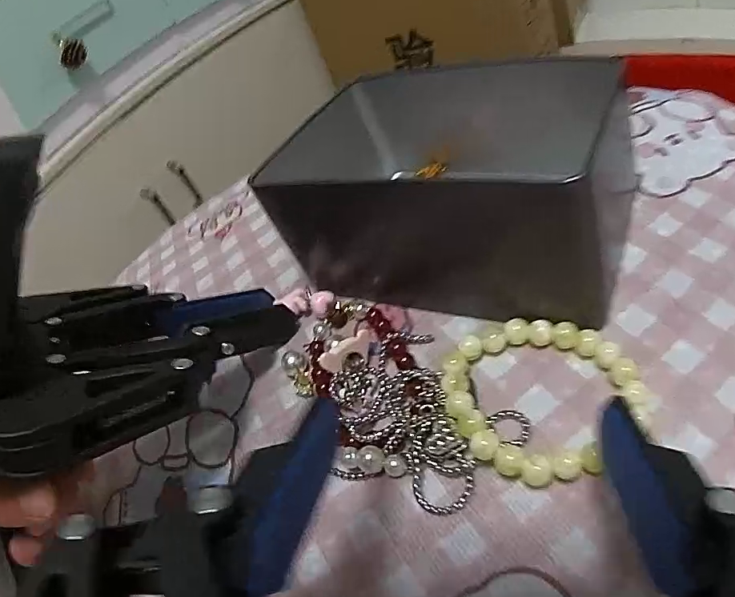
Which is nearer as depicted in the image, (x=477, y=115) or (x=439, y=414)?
(x=439, y=414)

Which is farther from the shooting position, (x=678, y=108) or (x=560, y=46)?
(x=560, y=46)

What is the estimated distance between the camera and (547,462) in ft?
0.433

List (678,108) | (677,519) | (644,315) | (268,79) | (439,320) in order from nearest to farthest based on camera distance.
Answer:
(677,519)
(644,315)
(439,320)
(678,108)
(268,79)

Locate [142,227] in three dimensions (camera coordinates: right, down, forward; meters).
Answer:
(-0.373, -0.109, 0.747)

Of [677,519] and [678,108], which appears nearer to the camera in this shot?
[677,519]

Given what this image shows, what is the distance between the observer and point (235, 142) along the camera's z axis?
0.886 metres

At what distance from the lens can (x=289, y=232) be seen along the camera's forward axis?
0.215m

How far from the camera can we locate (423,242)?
17.3 cm

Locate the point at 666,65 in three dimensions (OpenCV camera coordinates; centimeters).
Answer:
(70.8, -57.9, 95.2)

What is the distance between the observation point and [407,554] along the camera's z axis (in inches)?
5.49

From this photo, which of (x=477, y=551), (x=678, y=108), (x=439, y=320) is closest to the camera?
(x=477, y=551)

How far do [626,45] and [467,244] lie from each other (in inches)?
48.40

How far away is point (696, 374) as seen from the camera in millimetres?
135

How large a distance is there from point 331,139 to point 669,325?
17.7 cm

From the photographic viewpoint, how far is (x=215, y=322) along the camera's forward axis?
200 millimetres

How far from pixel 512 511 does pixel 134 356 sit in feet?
0.443

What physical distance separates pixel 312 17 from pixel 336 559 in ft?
3.447

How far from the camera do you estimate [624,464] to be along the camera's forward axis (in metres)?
0.093

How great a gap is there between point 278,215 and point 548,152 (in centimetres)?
12.9

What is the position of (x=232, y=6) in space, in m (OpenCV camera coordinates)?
(-0.325, -0.624, 0.923)

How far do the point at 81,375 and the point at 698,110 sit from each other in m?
0.312

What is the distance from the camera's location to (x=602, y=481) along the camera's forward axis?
0.128 metres
